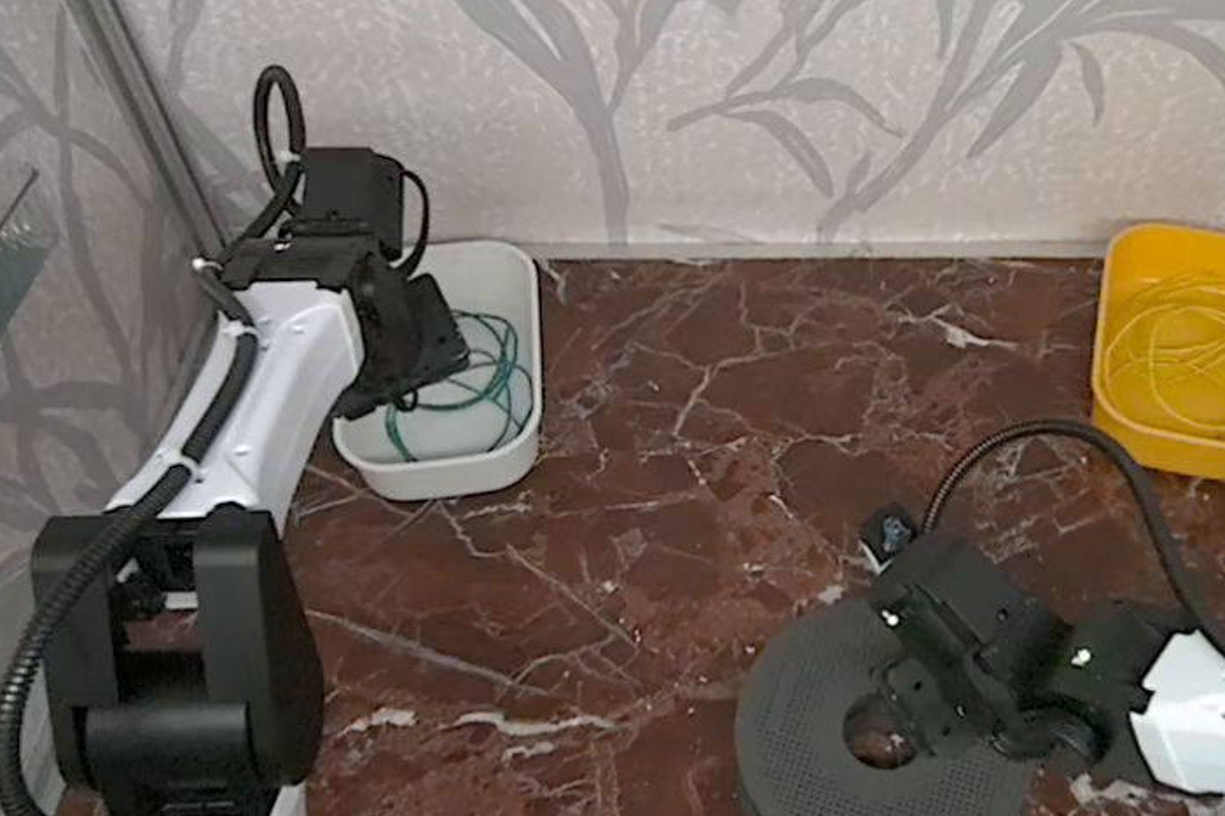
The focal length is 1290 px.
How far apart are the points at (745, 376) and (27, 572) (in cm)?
58.8
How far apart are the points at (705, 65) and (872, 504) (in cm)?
40.6
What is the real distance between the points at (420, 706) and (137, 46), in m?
0.595
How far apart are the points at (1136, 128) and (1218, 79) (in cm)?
8.4
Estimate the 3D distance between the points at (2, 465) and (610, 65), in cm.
56.8
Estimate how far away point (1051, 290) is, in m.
1.219
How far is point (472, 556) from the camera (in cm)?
102.8
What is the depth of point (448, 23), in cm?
108.4
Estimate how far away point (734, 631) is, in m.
0.985
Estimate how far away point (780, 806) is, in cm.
83.0
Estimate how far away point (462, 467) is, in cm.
105.2
